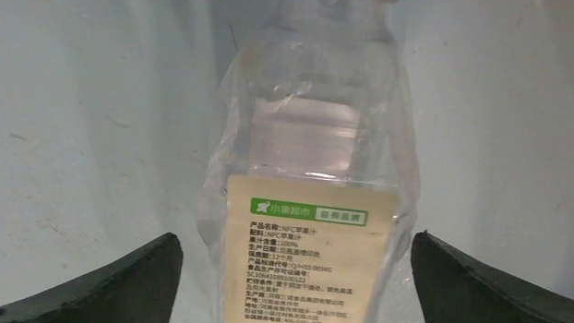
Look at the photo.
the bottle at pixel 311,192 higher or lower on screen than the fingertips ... higher
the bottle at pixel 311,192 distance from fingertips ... 3.8 centimetres
